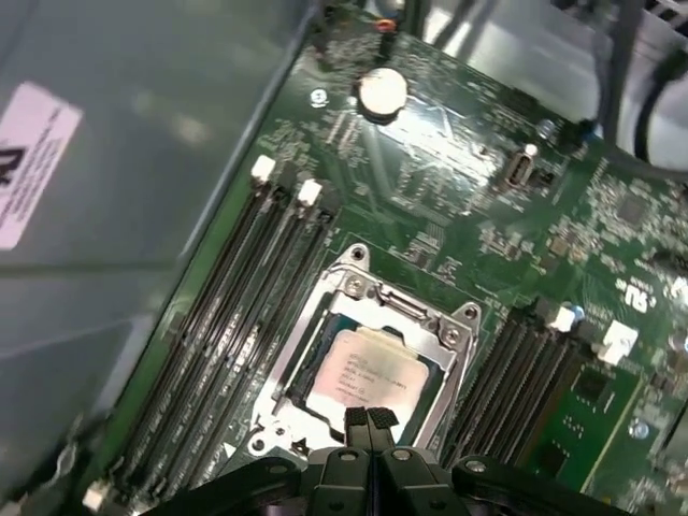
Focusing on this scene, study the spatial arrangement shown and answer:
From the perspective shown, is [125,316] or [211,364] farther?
[211,364]

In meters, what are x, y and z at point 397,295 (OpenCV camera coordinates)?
(0.024, 0.014, 0.181)

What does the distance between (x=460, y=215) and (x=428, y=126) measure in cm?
4.1

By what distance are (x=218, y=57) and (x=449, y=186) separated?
10.7 centimetres

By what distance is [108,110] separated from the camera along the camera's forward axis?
89 mm

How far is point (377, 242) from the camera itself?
18.6 centimetres

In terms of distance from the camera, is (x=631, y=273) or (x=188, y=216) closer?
(x=188, y=216)

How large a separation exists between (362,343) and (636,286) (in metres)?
0.126

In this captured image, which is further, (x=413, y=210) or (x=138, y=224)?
(x=413, y=210)

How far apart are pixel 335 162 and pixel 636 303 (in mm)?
148

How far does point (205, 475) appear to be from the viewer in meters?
0.185

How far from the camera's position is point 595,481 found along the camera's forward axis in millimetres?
190

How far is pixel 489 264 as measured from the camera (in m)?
0.187

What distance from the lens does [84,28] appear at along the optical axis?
0.073 metres

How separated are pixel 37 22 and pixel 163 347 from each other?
14.3 cm

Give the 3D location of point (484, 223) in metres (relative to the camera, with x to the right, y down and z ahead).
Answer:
(0.063, -0.017, 0.187)

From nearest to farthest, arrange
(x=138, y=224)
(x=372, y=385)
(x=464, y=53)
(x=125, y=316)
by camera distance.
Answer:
(x=138, y=224)
(x=125, y=316)
(x=372, y=385)
(x=464, y=53)

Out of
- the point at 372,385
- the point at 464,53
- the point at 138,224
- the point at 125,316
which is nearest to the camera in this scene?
the point at 138,224

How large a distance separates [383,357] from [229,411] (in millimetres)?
71

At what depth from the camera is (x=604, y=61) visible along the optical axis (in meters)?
0.148

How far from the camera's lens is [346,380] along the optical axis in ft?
0.586

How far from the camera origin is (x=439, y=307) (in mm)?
187

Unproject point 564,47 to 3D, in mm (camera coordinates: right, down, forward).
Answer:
(106, -102, 201)
